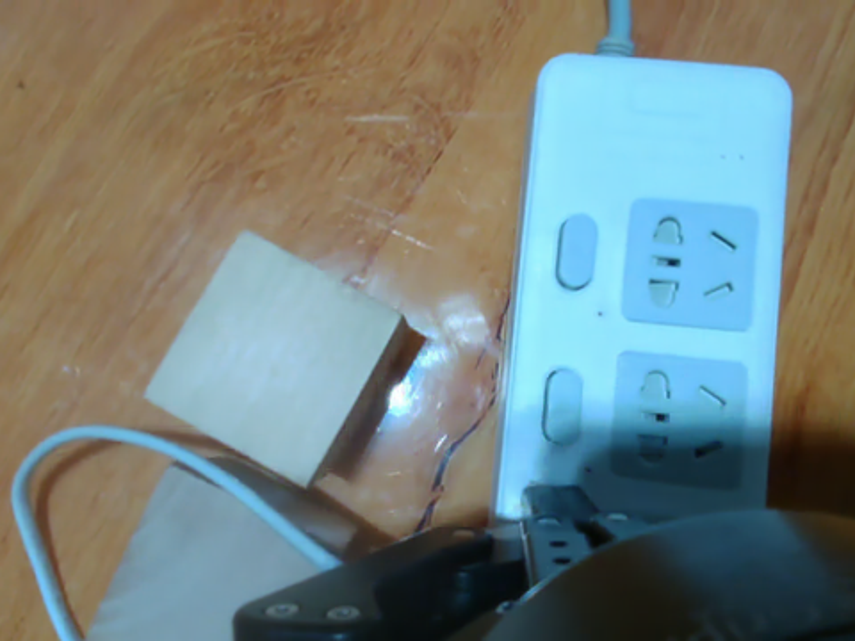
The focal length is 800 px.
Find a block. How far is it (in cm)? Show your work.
Position in the image: (273, 373)
Edges: (234, 447), (330, 277)
Size in pixels = √((330 − 234)² + (447 − 277)²) = 195 px
Physical size ≈ 4.9 cm
Depth = focal length × physical size ÷ size in pixels = 800 × 4.9 ÷ 195 = 20.1 cm
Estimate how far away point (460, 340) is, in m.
0.252
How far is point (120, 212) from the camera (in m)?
0.261
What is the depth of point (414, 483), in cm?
24.7
